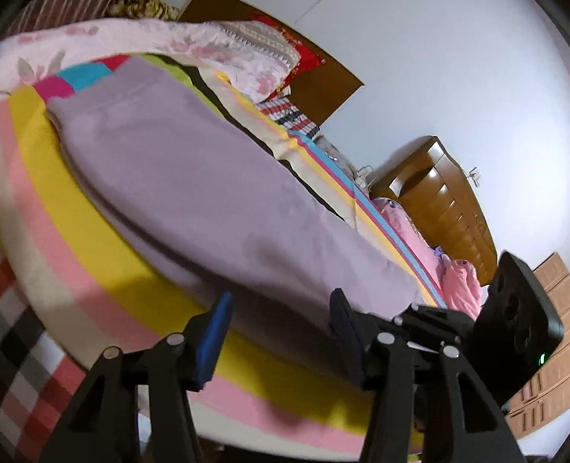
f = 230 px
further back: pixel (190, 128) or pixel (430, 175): pixel (430, 175)
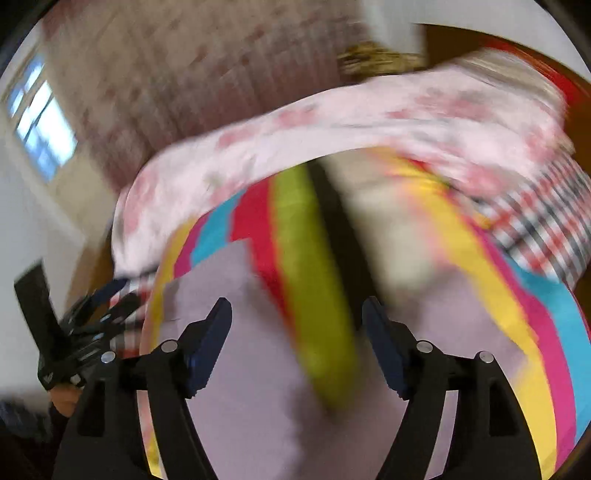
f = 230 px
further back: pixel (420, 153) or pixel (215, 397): pixel (420, 153)
